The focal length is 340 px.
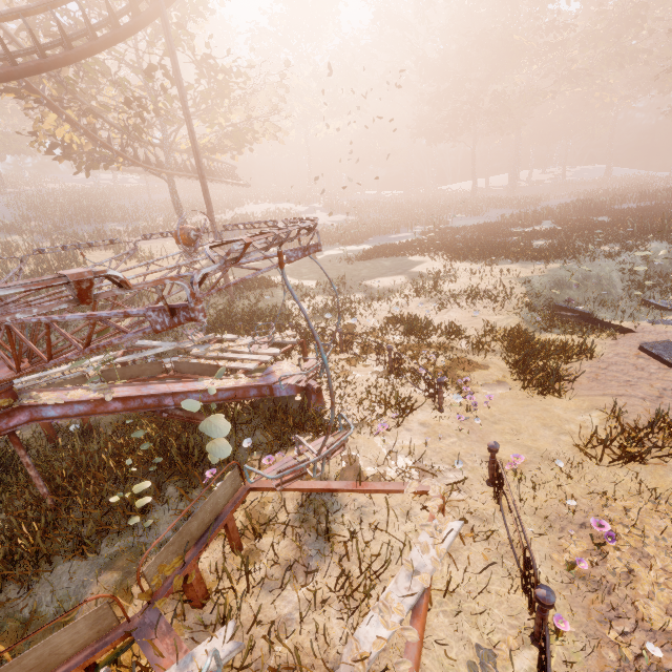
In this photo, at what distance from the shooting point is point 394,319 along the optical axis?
39.8 ft

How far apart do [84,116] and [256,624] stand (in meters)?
24.6

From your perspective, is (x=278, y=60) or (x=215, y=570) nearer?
(x=215, y=570)

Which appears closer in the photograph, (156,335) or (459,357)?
(459,357)

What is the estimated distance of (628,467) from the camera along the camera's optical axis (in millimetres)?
5062

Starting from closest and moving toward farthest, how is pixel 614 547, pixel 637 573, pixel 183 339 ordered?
1. pixel 637 573
2. pixel 614 547
3. pixel 183 339

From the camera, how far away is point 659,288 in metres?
12.5

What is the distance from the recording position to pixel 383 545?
439 centimetres

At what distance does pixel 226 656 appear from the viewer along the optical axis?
9.36 feet

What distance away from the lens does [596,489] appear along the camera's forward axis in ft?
15.6

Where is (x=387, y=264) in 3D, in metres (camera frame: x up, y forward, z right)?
(4.21, 19.66, 3.04)

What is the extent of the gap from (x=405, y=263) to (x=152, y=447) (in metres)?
16.2

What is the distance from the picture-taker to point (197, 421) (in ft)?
21.5

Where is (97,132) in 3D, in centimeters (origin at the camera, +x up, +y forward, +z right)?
(1150, 1902, -1352)

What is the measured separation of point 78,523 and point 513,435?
7294mm

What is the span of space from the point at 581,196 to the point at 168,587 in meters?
67.2

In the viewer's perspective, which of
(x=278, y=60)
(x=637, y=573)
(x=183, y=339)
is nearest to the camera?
(x=637, y=573)

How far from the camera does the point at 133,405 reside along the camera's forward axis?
576cm

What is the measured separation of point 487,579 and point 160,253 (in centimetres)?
3119

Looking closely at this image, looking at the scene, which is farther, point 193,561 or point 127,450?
point 127,450

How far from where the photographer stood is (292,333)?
32.7 ft

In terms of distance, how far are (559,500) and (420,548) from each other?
2346 mm

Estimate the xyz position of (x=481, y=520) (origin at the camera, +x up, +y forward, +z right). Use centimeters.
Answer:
(-250, 455, 197)
